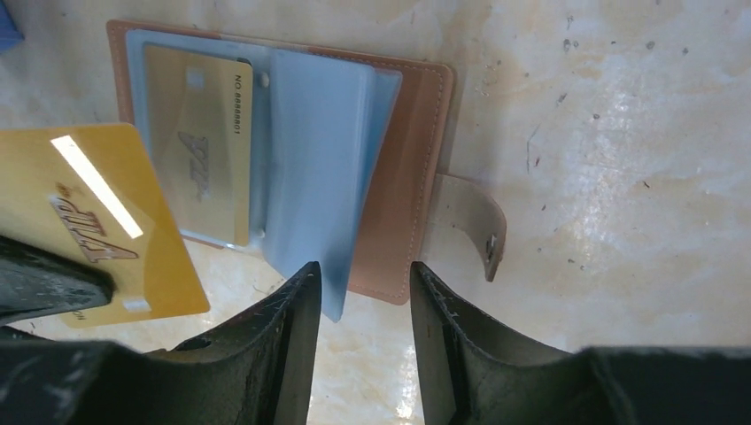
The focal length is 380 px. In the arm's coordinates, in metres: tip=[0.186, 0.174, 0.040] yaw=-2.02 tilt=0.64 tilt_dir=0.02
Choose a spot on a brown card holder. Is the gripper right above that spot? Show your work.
Brown card holder: at (405, 183)
Spot straight below the gripper: (387, 241)
Error right in the image ≈ 0.008 m
Error up in the image ≈ 0.027 m
Image right, in the arm's axes = (cos(yaw), sin(yaw)) = (cos(-2.02), sin(-2.02)) = (-0.434, -0.901)
Image up, in the arm's axes = (-sin(yaw), cos(yaw)) = (0.901, -0.434)
Move = error right × image right + error up × image up = 0.008 × (-0.434, -0.901) + 0.027 × (0.901, -0.434) = (0.021, -0.019) m
New position = tip + move = (0.186, 0.174) + (0.021, -0.019) = (0.207, 0.155) m
Distance to move = √(0.021² + (-0.019)²) = 0.028 m
Lined up (within 0.02 m)? 0.028 ≥ 0.02, so no
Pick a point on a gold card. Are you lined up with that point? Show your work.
Gold card: at (84, 208)
Spot straight below the gripper: (387, 241)
Error right in the image ≈ -0.075 m
Error up in the image ≈ 0.031 m
Image right, in the arm's axes = (cos(yaw), sin(yaw)) = (cos(-2.02), sin(-2.02)) = (-0.434, -0.901)
Image up, in the arm's axes = (-sin(yaw), cos(yaw)) = (0.901, -0.434)
Move = error right × image right + error up × image up = -0.075 × (-0.434, -0.901) + 0.031 × (0.901, -0.434) = (0.060, 0.054) m
New position = tip + move = (0.186, 0.174) + (0.060, 0.054) = (0.246, 0.228) m
Distance to move = √(0.060² + 0.054²) = 0.081 m
Lined up (within 0.02 m)? 0.081 ≥ 0.02, so no
